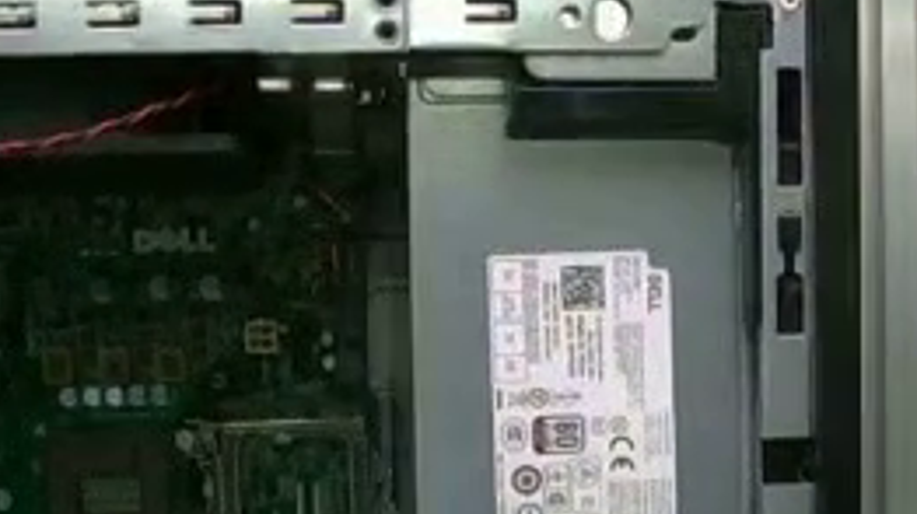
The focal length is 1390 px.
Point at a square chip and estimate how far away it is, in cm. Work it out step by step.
Position in the image: (106, 480)
Edge pixels: (50, 494), (169, 494)
Apparent size = 169 - 50 = 119 px
Actual size ~ 3.9 cm
Depth = focal length * actual size / apparent size = 1390 * 3.9 / 119 = 45.6 cm
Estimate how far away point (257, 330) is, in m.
0.446
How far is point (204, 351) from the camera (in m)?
0.454
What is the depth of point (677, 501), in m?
0.326
